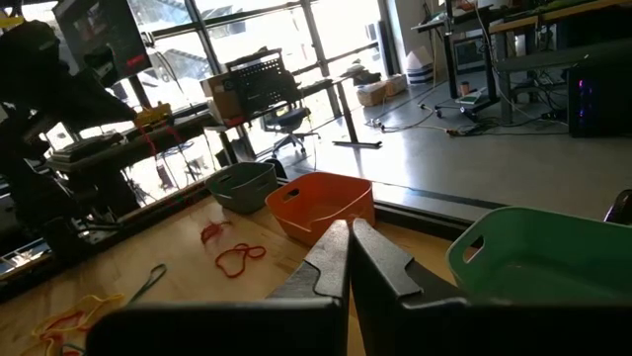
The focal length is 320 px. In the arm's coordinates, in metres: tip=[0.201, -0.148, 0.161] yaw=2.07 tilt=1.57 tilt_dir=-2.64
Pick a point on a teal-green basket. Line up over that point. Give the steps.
Teal-green basket: at (553, 257)
Going straight down, the gripper lands: below the image
Gap right in the image ≈ 0.152 m
Gap up in the image ≈ 0.135 m
Image right, in the arm's axes = (cos(yaw), sin(yaw)) = (cos(2.07), sin(2.07)) = (-0.479, 0.878)
Image up, in the arm's axes = (-sin(yaw), cos(yaw)) = (-0.878, -0.479)
Move = gap right × image right + gap up × image up = 0.152 × (-0.479, 0.878) + 0.135 × (-0.878, -0.479) = (-0.191, 0.069) m
New position = tip + move = (0.201, -0.148) + (-0.191, 0.069) = (0.010, -0.079) m
Distance to move = √((-0.191)² + 0.069²) = 0.203 m
Lined up already (within 0.02 m)? 0.203 ≥ 0.02, so no
